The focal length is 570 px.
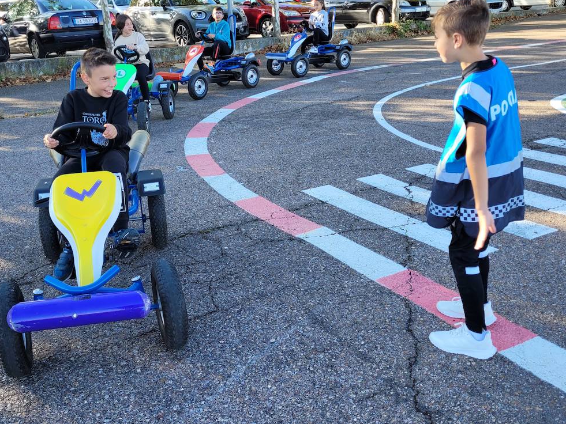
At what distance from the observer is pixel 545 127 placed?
7.66 m

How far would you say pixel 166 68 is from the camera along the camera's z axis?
14403mm

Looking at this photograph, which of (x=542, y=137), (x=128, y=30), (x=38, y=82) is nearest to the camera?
(x=542, y=137)

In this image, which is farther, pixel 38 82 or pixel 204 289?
pixel 38 82

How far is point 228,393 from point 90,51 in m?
2.64

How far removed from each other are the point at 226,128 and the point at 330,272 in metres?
4.86

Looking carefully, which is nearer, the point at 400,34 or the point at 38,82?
the point at 38,82

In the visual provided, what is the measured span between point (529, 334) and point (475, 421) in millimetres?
843

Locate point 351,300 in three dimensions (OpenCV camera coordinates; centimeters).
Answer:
(43, 55, 364)

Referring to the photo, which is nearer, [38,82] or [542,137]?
[542,137]

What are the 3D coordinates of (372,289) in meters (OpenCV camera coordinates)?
(0.58, 0.50, 3.77)

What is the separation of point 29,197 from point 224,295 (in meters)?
3.01

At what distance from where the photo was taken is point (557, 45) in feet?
51.4

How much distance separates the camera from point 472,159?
101 inches

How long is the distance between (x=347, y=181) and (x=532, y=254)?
2.15m

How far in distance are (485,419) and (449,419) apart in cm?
16

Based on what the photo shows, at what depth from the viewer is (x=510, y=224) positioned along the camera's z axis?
470 cm

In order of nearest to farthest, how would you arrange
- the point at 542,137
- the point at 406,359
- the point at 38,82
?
the point at 406,359 → the point at 542,137 → the point at 38,82

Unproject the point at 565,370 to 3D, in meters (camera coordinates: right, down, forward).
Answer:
(1.40, 0.78, 2.94)

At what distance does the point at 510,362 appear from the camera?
3017mm

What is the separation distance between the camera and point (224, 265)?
4.15 metres

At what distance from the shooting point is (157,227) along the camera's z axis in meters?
4.36

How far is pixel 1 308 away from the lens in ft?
9.29
